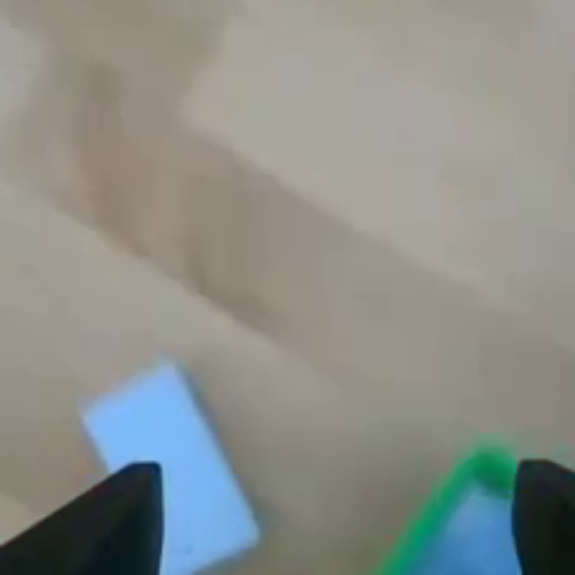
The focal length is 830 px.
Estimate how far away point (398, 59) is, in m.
0.28
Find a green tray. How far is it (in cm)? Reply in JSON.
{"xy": [485, 472], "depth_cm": 21.6}
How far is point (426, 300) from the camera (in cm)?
27.2
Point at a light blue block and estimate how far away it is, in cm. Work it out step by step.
Pixel: (140, 421)
Endpoints: (127, 385), (216, 564)
Span in pixels = sqrt((216 - 127)^2 + (564 - 385)^2) = 200 px
Physical span ≈ 6.3 cm
Distance from the camera = focal length * physical span / span in pixels = 830 * 6.3 / 200 = 26.1 cm
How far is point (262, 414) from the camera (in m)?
0.28
